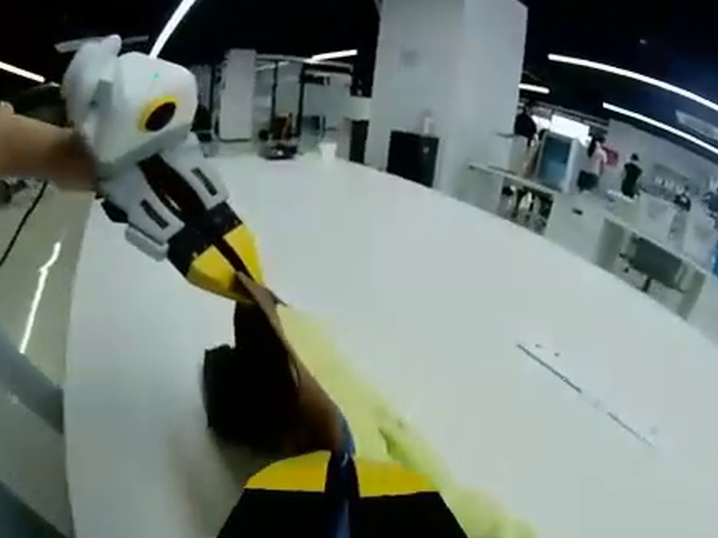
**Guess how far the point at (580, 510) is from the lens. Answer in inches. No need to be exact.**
I'd estimate 9 inches.

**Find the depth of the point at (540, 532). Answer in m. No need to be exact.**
Approximately 0.22 meters.

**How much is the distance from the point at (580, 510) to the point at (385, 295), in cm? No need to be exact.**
Best guess: 42 centimeters.

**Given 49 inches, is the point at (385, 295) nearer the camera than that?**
yes

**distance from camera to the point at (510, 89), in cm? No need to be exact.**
I'd say 288 centimeters.

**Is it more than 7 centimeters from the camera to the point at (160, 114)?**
yes

